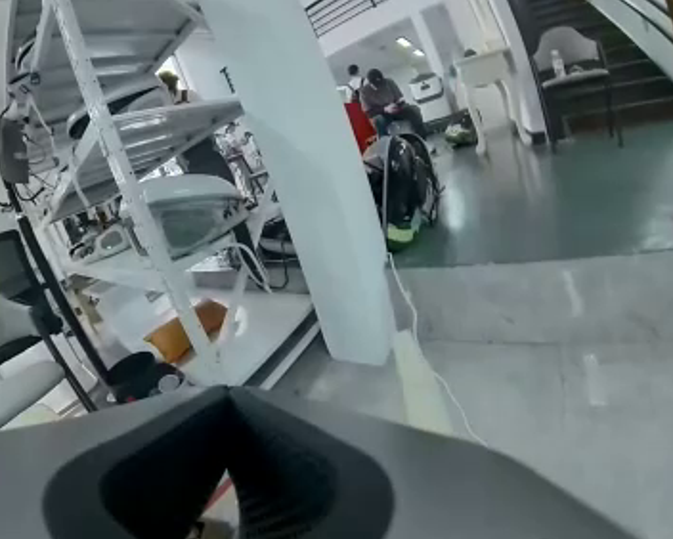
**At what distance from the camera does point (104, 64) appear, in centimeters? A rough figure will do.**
69 cm or so.

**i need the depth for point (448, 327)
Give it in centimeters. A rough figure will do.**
Roughly 101 cm.

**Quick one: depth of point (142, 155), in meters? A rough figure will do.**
Close to 0.86 m.

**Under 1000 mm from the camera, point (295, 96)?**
Yep.

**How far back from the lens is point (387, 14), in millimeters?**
Somewhere near 4309 mm.

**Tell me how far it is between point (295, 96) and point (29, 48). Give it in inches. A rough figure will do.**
Just about 39 in.

